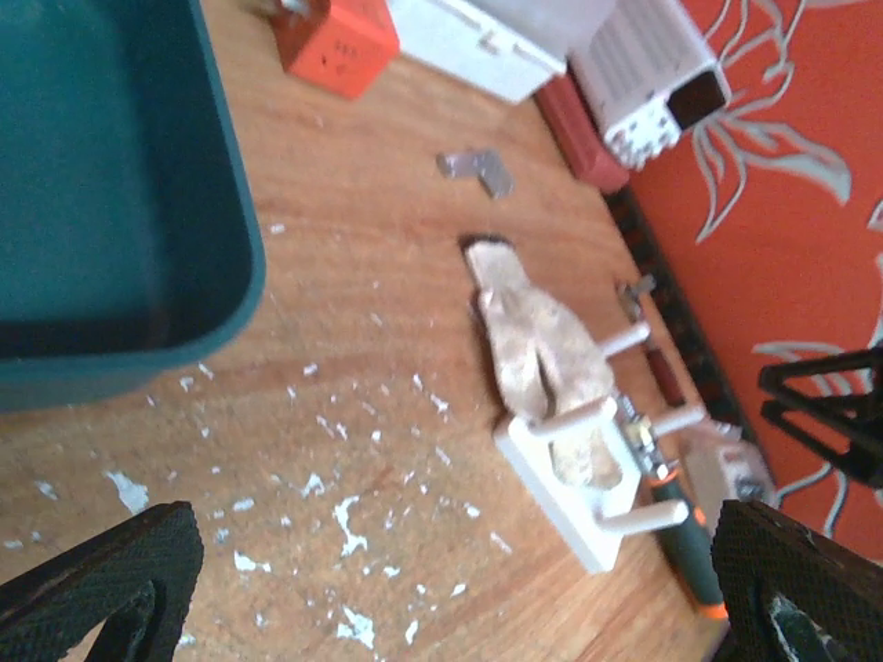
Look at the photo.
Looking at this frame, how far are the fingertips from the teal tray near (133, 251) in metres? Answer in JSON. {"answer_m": 0.206}
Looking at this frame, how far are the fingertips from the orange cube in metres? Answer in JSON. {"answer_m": 0.350}
